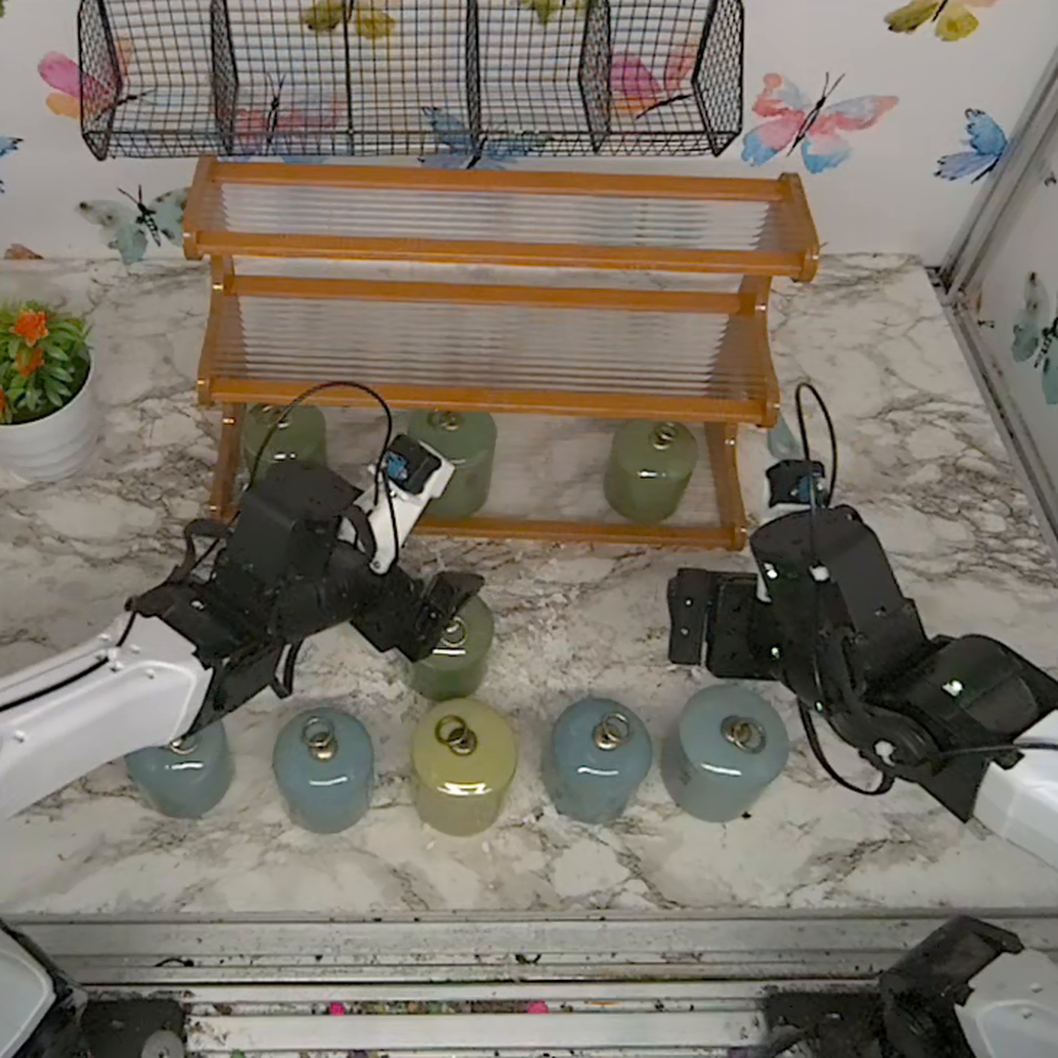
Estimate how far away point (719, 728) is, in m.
0.813
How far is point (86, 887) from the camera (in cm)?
83.2
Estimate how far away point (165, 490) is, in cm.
106.0
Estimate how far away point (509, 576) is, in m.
1.000
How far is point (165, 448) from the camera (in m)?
1.090
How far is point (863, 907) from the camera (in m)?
0.822
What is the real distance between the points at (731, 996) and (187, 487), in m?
0.621
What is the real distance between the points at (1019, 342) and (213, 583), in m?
0.943
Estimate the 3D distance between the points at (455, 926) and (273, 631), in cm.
32.6
